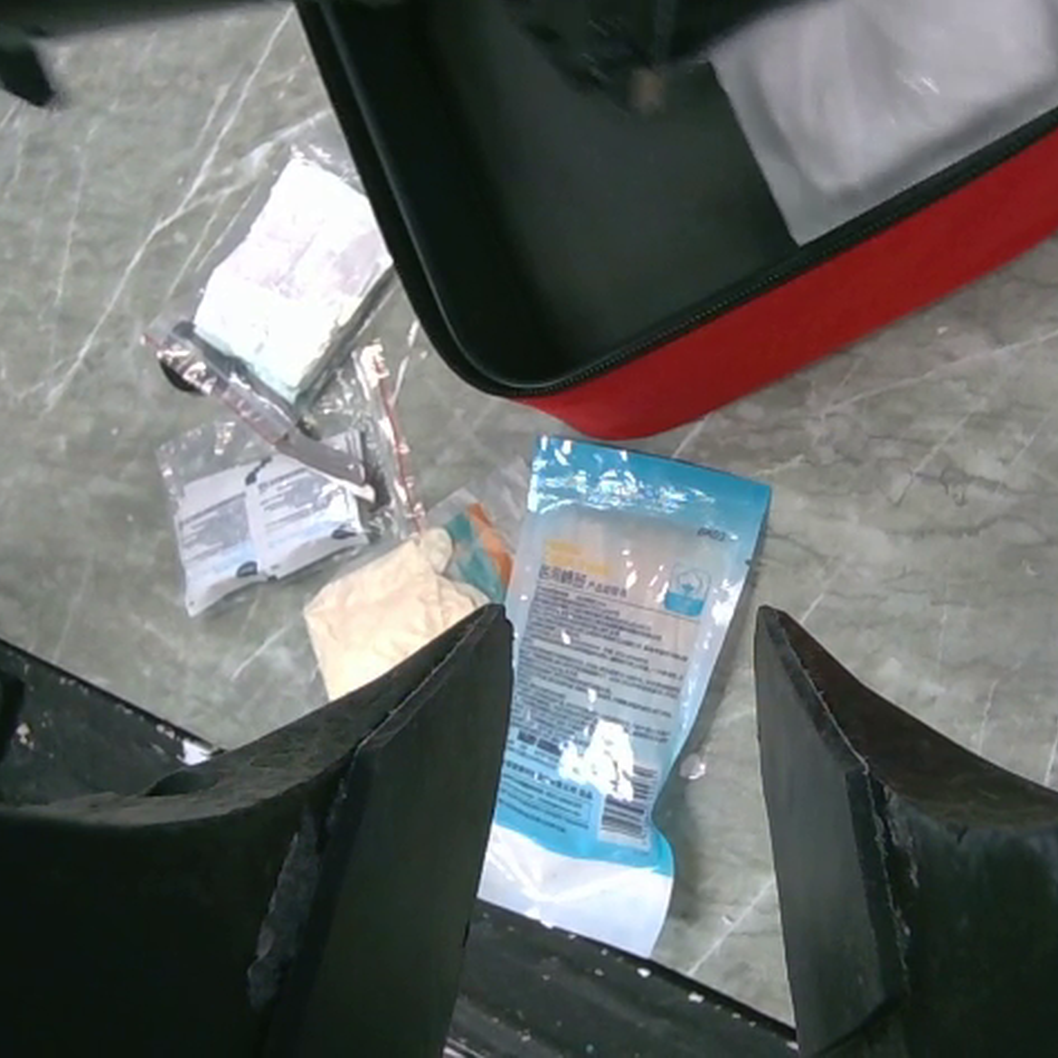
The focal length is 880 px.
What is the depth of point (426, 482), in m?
0.369
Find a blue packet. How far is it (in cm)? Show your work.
Location: (636, 542)
Opposite edges: (542, 920), (657, 458)
Apparent size = √((657 − 542)² + (920 − 458)²) = 476 px
Actual size ≈ 17.6 cm
Distance = focal length × actual size ÷ apparent size = 880 × 17.6 ÷ 476 = 32.5 cm
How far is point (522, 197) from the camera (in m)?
0.362
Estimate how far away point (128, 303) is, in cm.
42.8
